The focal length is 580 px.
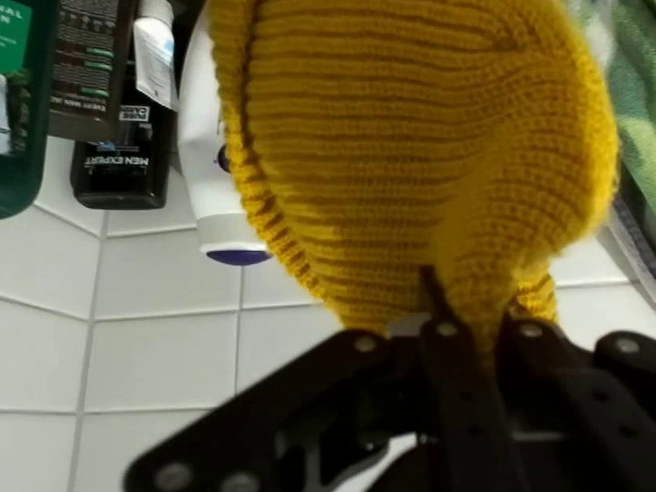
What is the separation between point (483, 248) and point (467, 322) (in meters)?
0.019

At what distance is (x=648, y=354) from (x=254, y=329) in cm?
34.7

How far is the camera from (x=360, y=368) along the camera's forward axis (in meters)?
0.111

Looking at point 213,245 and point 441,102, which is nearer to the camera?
point 441,102

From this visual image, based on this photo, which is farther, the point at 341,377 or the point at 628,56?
the point at 628,56

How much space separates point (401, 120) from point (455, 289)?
47mm

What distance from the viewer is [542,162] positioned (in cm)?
13.9

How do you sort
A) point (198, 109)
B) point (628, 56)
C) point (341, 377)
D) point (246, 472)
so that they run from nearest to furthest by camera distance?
point (246, 472) < point (341, 377) < point (628, 56) < point (198, 109)

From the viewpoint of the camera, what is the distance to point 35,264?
0.428 metres

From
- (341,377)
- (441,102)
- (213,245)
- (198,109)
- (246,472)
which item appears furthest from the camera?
(198,109)

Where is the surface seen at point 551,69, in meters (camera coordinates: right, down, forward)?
(0.056, -0.044, 0.143)

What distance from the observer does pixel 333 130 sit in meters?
0.157

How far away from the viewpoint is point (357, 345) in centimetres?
11.8

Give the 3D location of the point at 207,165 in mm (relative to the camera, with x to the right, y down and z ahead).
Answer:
(-86, -58, 423)

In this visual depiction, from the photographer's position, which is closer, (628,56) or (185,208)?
(628,56)

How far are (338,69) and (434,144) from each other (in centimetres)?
3.3

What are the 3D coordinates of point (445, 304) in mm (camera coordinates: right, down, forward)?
(29, 14, 141)

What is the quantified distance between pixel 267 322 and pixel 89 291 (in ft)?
0.514

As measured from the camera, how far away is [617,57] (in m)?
0.347

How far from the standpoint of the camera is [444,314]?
0.136 m

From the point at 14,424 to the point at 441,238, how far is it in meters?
0.369

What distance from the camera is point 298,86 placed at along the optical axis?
0.159 metres

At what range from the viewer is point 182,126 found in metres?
0.444
